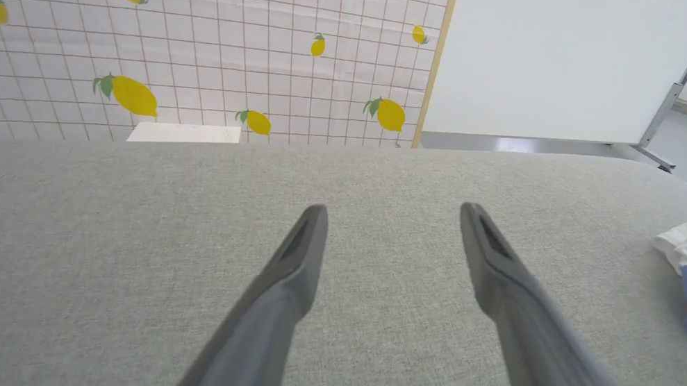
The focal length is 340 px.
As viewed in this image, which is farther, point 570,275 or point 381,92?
point 381,92

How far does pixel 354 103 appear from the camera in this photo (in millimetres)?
864

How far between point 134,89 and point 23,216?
2.063 ft

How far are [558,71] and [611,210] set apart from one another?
976 millimetres

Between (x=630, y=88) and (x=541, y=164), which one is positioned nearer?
(x=541, y=164)

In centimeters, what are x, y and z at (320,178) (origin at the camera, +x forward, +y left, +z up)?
(31.9, 2.0, 1.4)

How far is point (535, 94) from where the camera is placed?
1.114 metres

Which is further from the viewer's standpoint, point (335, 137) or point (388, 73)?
point (335, 137)

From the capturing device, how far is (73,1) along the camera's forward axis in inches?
26.08

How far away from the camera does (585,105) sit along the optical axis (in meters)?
1.178

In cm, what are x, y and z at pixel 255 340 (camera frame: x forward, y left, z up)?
(6.9, 1.7, -2.9)

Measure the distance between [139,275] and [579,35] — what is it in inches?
52.28

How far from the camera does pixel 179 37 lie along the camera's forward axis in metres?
0.726

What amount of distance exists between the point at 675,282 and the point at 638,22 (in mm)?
1241

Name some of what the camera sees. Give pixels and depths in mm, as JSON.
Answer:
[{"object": "whiteboard", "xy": [578, 36], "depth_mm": 1012}, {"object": "lemon-patterned screen", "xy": [183, 36], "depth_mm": 725}]

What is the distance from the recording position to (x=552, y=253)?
0.263 m

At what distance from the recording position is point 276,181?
30.8 centimetres

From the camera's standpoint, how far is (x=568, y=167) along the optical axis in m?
0.424
